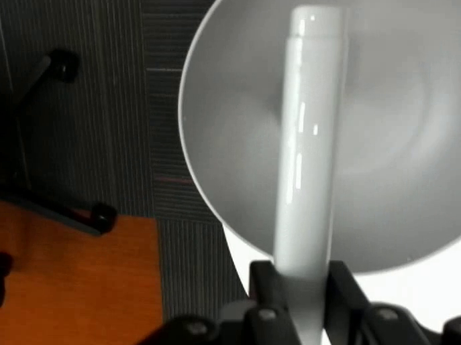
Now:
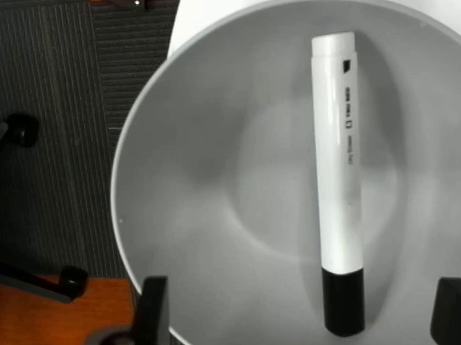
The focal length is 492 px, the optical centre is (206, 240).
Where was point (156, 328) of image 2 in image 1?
on the gripper
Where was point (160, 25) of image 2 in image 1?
out of view
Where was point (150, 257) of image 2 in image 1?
[203, 157]
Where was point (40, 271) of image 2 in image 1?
[72, 206]
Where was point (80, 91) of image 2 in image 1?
[122, 30]
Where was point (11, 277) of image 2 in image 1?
[46, 207]
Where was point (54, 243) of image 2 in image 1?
[87, 179]
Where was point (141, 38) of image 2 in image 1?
out of view
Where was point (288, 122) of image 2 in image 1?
hidden
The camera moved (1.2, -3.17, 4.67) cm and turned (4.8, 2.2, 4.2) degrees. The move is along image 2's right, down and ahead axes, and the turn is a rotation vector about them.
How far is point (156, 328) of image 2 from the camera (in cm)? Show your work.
Match in image 1: it moves with the camera, so can't triangulate
Depth ≈ 12.6 cm
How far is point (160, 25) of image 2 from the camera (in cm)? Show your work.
Match in image 1: out of view, so can't triangulate
Depth ≈ 94.3 cm
